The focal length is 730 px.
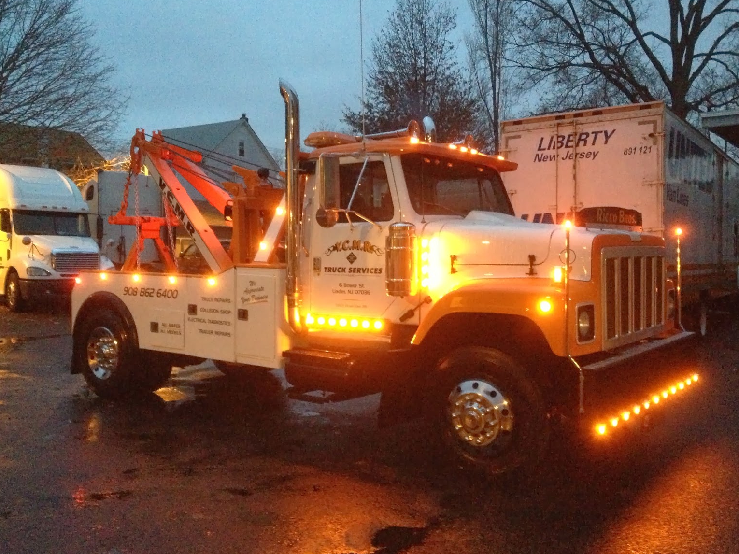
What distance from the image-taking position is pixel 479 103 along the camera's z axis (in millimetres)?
24252

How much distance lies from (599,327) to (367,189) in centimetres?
214

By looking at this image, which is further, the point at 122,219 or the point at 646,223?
the point at 646,223

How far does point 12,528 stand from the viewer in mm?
4460

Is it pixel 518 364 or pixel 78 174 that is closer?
pixel 518 364

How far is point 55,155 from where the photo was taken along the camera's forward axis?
84.0 ft

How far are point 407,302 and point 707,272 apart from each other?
34.6ft

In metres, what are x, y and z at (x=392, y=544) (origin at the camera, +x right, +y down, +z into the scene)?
(0.14, 1.56, 4.23)

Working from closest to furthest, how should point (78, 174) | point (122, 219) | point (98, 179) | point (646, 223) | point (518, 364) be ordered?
point (518, 364)
point (122, 219)
point (646, 223)
point (98, 179)
point (78, 174)

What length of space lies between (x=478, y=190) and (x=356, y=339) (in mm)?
1766

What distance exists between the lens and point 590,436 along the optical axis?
192 inches

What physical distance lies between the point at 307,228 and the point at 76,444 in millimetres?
2761

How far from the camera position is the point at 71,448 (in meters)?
6.21

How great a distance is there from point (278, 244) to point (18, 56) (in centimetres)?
2073

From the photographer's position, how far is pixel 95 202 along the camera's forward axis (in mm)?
21337

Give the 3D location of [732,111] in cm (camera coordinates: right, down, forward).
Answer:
(744, -339, 1480)

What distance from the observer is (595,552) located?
4.11m

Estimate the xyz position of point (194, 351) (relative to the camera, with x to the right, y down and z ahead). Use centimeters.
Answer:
(-172, 74, 715)

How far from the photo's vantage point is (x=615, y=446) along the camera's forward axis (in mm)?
6249

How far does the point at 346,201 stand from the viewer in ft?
19.7

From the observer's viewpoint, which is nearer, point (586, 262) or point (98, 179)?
point (586, 262)

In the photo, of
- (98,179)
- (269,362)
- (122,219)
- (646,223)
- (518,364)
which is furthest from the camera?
(98,179)

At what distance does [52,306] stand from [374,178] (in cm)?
1562
